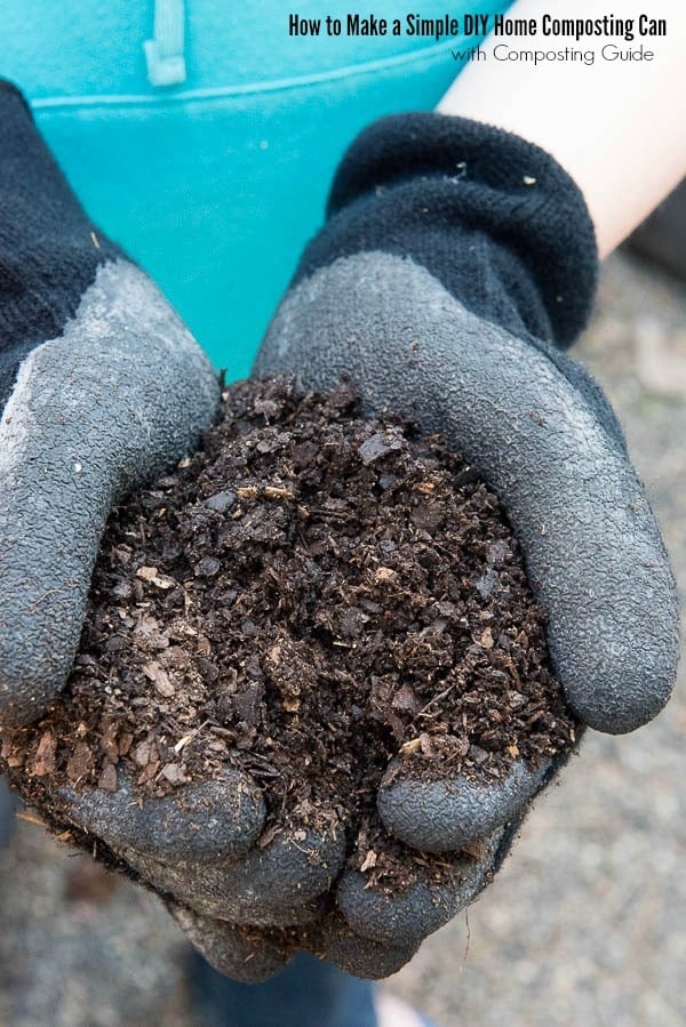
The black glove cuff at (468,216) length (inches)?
3.3 in.
